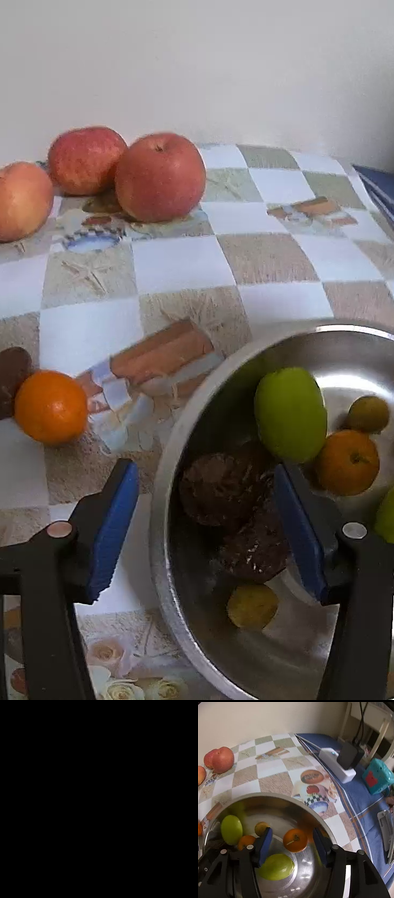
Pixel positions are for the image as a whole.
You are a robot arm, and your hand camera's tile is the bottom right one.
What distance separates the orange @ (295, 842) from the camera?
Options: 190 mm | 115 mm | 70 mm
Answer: 115 mm
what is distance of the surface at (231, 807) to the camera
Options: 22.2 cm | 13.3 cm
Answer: 13.3 cm
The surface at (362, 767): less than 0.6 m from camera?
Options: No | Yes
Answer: Yes
